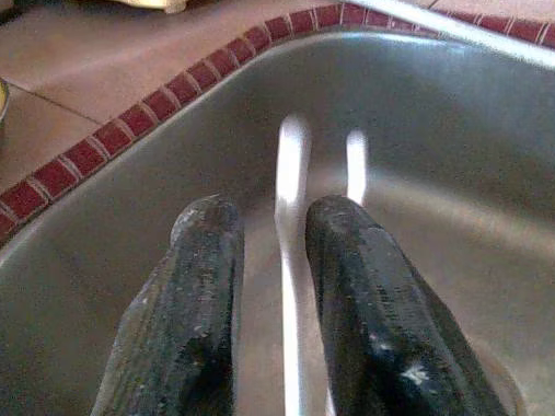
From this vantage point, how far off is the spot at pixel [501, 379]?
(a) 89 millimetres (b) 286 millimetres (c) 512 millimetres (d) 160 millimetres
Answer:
(b)
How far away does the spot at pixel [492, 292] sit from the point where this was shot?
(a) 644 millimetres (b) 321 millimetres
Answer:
(b)
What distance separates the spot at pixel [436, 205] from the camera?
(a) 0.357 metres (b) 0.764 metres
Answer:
(a)
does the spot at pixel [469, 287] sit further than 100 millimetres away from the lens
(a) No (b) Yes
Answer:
(b)
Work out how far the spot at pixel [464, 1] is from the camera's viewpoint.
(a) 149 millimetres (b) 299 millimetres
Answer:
(b)
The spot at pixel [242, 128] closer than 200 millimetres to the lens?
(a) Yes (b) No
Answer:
(b)
